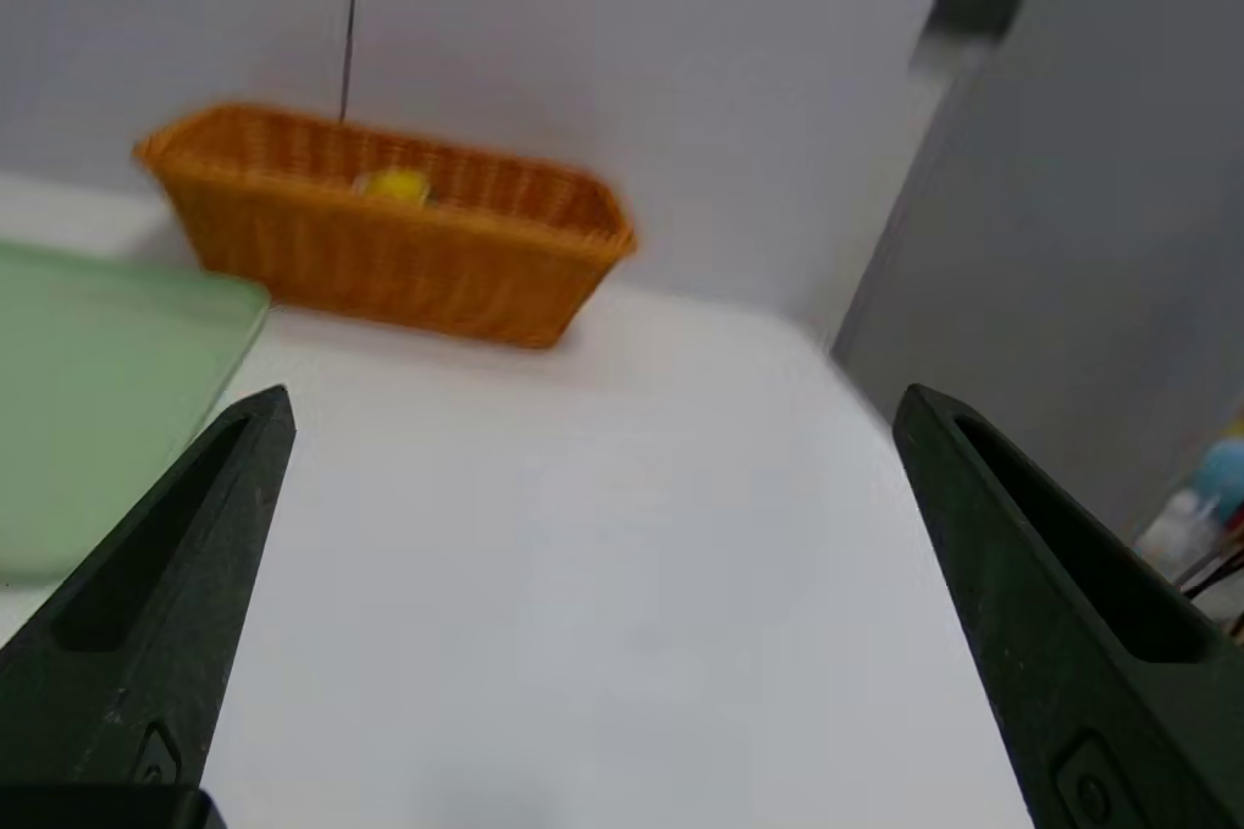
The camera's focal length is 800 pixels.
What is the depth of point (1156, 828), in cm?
6.5
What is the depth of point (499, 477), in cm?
38.7
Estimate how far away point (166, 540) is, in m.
0.088
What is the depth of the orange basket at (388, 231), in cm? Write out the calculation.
Physical size ≈ 25.2 cm
Edges: (156, 180), (610, 270)
Size in the image = √((610 − 156)² + (270 − 180)²) = 463 px
Depth = focal length × physical size ÷ size in the image = 800 × 25.2 ÷ 463 = 43.5 cm
